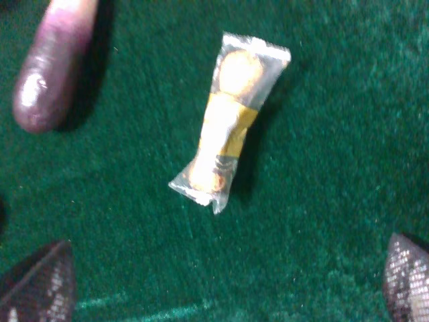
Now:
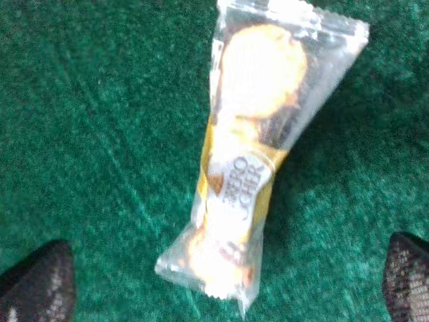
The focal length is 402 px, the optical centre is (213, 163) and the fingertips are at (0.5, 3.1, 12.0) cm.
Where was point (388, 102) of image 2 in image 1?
[311, 102]
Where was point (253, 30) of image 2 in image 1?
[237, 52]
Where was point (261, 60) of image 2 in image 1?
[238, 65]
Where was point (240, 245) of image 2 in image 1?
[216, 158]
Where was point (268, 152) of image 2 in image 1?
[237, 107]
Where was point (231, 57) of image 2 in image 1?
[225, 64]
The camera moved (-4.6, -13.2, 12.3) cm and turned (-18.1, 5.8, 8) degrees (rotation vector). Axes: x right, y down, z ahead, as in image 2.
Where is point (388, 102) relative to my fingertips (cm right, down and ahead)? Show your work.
In image 1: (311, 102)
Lens distortion: small
Corrected for the turn = (311, 102) rotated by (18.1, -5.8, -8) degrees = (257, -48)
Disparity in y = -48 − 102 = -150 px
Pixels from centre = -48 − 163 = -211 px
Depth = (focal length × move down − pixels from centre × move ahead) / disparity = (402 × (-13.2) − (-211) × 12.3) / (-150) = (-5306.4 − (-2595.3)) / (-150) = -2711.1 / (-150) = 18.1 cm
Right of the camera = (x − centre x) × depth / focal length = (388 − 213) × 18.1 / 402 = 7.9 cm
Down from the camera = (y − centre y) × depth / focal length = (102 − 163) × 18.1 / 402 = -2.7 cm
Offset = (right, down, depth) − fingertips = (7.9, -2.7, 18.1) − (0.5, 3.1, 12.0) = (7.4, -5.8, 6.1) cm
Would closing now pinch that exact spot? no
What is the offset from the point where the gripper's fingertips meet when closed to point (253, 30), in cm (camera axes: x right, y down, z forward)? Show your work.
In image 1: (237, 52)
Lens distortion: small
Corrected for the turn = (237, 52) rotated by (18.1, -5.8, -8) degrees = (169, -103)
Disparity in y = -103 − 30 = -133 px
Pixels from centre = -103 − 163 = -266 px
Depth = (focal length × move down − pixels from centre × move ahead) / disparity = (402 × (-13.2) − (-266) × 12.3) / (-133) = (-5306.4 − (-3271.8)) / (-133) = -2034.6 / (-133) = 15.3 cm
Right of the camera = (x − centre x) × depth / focal length = (253 − 213) × 15.3 / 402 = 1.5 cm
Down from the camera = (y − centre y) × depth / focal length = (30 − 163) × 15.3 / 402 = -5.1 cm
Offset = (right, down, depth) − fingertips = (1.5, -5.1, 15.3) − (0.5, 3.1, 12.0) = (1.0, -8.2, 3.3) cm
Would closing now pinch that exact spot? no
